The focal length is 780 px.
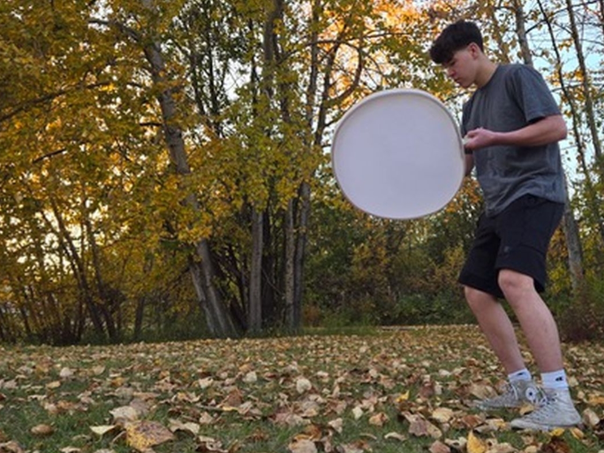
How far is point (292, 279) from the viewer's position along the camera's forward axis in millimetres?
13962

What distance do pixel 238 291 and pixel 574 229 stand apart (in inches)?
250

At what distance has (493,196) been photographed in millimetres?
3098

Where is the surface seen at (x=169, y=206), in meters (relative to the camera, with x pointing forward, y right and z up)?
(11.39, -1.90, 0.29)

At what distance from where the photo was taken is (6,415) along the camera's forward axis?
9.90ft

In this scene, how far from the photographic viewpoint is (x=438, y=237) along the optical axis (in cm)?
2520

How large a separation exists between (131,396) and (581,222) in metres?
11.2

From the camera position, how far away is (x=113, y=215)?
11.5 meters

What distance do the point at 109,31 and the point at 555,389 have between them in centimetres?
1047

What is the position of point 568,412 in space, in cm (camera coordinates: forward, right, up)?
(277, 97, -68)

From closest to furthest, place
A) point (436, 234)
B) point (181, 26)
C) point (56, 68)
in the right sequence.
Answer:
point (56, 68), point (181, 26), point (436, 234)

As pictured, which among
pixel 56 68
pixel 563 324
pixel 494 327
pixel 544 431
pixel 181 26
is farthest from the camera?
pixel 181 26

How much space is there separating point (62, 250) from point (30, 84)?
3.68 m

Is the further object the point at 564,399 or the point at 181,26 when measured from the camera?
the point at 181,26

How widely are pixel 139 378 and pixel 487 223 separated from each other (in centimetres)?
221

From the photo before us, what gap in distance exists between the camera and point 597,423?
2.83 m

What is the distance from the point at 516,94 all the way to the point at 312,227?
18944mm

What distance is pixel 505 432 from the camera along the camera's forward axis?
2718mm

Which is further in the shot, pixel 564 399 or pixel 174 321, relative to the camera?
pixel 174 321

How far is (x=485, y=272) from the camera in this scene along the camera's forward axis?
3.24 metres

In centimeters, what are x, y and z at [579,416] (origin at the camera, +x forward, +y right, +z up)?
(282, 103, -71)

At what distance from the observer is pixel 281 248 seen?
15.1m

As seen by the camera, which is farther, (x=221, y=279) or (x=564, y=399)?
(x=221, y=279)
